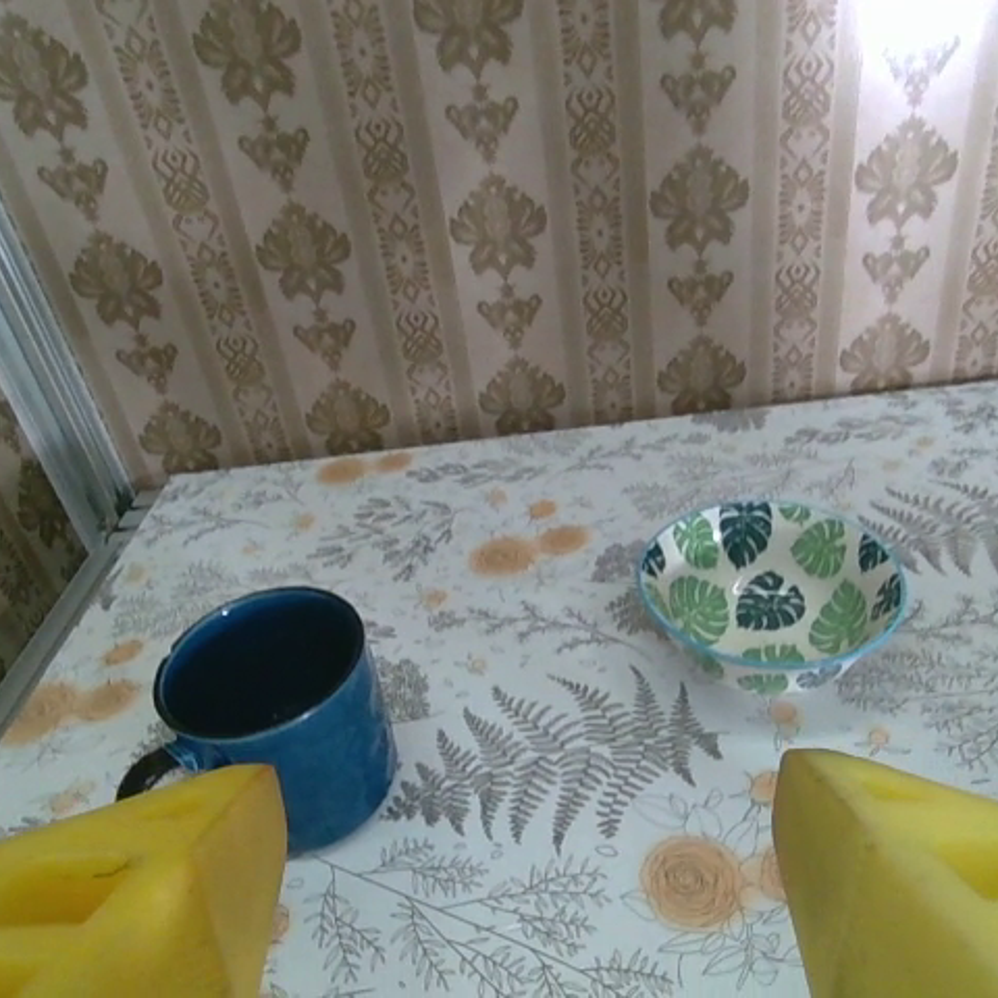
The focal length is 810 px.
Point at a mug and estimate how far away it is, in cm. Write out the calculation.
Location: (271, 680)
Edges: (157, 674), (393, 749)
Span in the image = sqrt((393 - 157)^2 + (749 - 674)^2) = 248 px
Actual span ≈ 10.6 cm
Distance from the camera = focal length * actual span / span in the image = 810 * 10.6 / 248 = 34.6 cm
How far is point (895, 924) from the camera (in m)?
0.07
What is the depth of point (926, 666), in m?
0.40
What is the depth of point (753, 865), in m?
0.32
